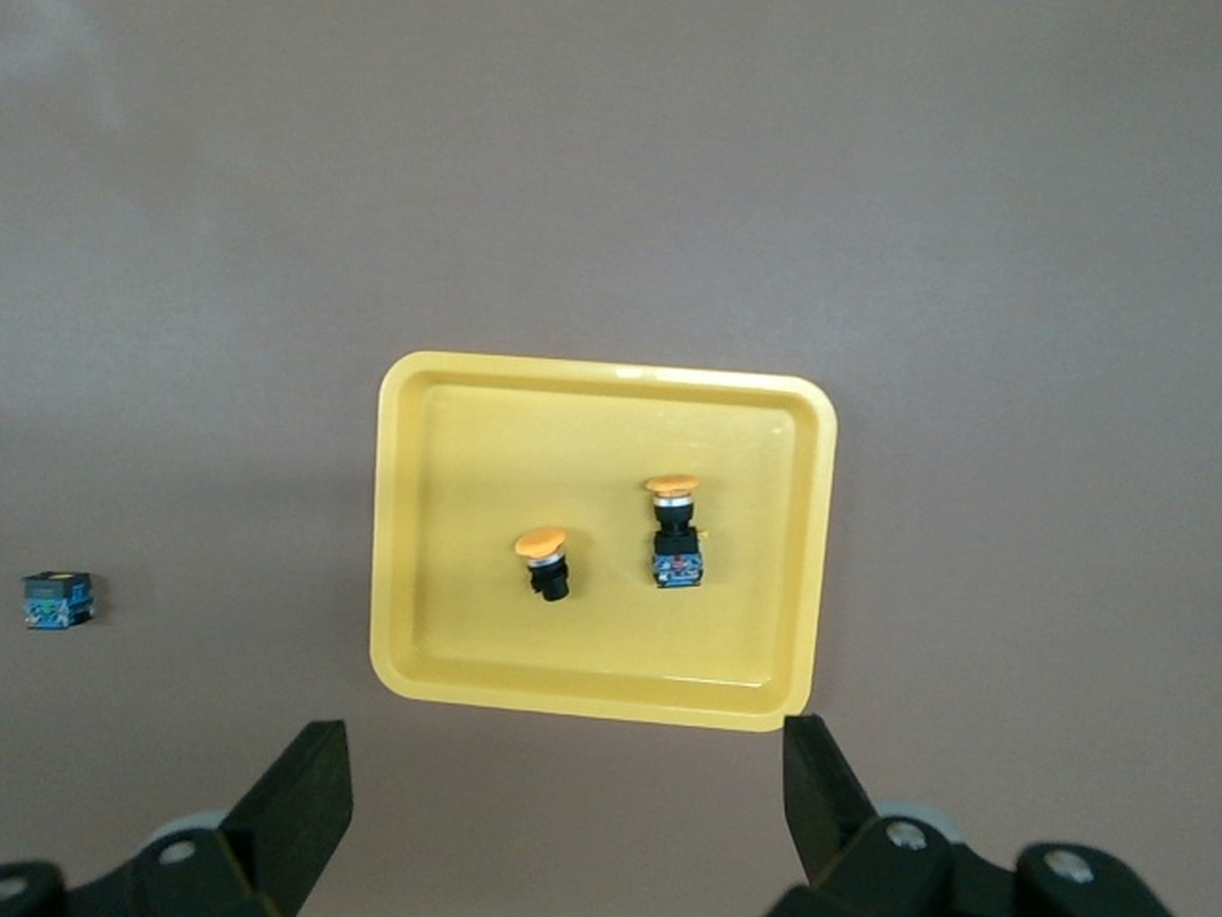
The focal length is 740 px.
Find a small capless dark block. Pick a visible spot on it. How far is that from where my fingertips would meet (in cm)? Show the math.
Where the fingertips would meet: at (566, 730), depth: about 16.4 cm
Small capless dark block: at (58, 602), depth: about 57.2 cm
Forward = object depth - fingertip depth = 57.2 - 16.4 = 40.8 cm
Right of the fingertips: about -42.5 cm
Down from the fingertips: about 5.1 cm
Straight-line distance = sqrt(forward^2 + right^2 + down^2) = sqrt(40.8^2 + (-42.5)^2 + 5.1^2) = 59.1 cm
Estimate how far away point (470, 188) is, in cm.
55.2
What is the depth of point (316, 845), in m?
0.133
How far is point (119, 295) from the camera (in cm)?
57.8
